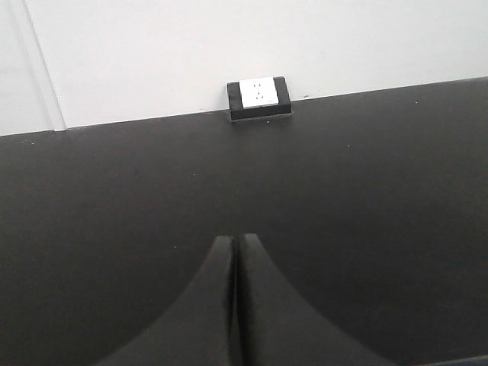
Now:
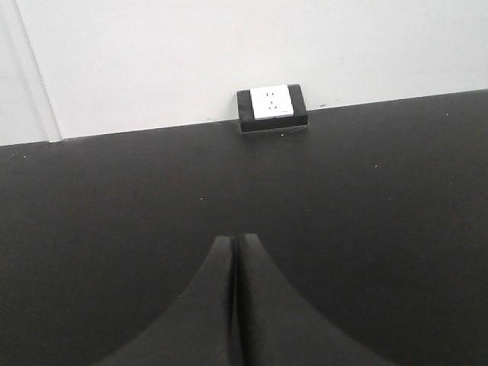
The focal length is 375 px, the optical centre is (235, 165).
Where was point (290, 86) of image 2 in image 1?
[275, 78]
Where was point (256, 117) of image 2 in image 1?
[244, 106]
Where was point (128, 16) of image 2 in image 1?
[127, 14]
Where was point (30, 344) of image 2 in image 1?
[52, 286]
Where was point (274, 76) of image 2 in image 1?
[261, 69]
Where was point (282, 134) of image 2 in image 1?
[268, 121]
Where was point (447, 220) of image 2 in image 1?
[404, 187]
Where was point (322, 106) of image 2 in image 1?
[305, 97]
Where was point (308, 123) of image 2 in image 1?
[291, 112]
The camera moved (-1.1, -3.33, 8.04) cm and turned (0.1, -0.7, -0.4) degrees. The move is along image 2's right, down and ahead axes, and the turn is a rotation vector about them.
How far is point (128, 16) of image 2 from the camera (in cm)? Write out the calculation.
Same point in image 1: (127, 14)
Lens distortion: small
Corrected for the turn = (127, 14) rotated by (-0.1, 0.7, 0.4) degrees = (133, 15)
Parallax in x = 133 - 128 = 5 px, too small to triangulate
Depth: about 77.9 cm
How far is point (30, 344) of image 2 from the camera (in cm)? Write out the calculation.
Same point in image 1: (52, 286)
Lens distortion: small
Corrected for the turn = (52, 286) rotated by (-0.1, 0.7, 0.4) degrees = (57, 285)
Parallax in y = 285 - 344 = -59 px
Pixels from centre = 285 - 165 = 120 px
Depth = (focal length * move down - pixels from centre * move ahead) / parallax = (375 * (-3.33) - 120 * 8.04) / (-59) = (-1248.75 - 964.8) / (-59) = -2213.55 / (-59) = 37.5 cm
